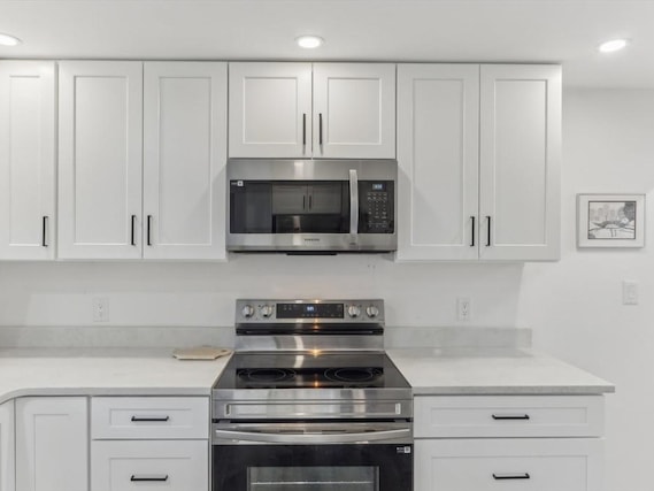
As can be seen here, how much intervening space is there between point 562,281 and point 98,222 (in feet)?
7.81

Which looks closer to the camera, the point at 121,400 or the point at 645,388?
the point at 121,400

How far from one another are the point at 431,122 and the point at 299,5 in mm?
847

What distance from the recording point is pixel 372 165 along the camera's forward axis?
2.23 m

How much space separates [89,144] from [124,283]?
2.42ft

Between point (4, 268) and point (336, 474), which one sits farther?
point (4, 268)

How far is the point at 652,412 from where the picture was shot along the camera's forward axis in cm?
266

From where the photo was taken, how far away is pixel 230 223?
2.19 metres

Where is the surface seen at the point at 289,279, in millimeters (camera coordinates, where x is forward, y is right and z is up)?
(2564, -201, -181)

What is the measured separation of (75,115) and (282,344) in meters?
1.46

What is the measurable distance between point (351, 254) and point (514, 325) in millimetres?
954

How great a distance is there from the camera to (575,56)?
224 centimetres

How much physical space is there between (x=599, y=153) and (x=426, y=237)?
1.15m

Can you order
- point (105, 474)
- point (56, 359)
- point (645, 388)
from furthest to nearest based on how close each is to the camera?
1. point (645, 388)
2. point (56, 359)
3. point (105, 474)

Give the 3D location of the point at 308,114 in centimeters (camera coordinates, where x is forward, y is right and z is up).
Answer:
(225, -9, 60)

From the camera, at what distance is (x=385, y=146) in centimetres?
227

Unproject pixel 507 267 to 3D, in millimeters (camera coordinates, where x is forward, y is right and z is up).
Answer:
(2629, 959, -116)

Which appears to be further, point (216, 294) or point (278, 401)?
point (216, 294)

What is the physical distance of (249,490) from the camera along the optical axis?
184 centimetres

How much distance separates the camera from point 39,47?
6.93 ft

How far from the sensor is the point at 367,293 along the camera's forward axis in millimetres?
2578

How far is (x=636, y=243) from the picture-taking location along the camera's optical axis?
2.65m

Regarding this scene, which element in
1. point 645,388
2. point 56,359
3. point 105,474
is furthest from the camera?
point 645,388
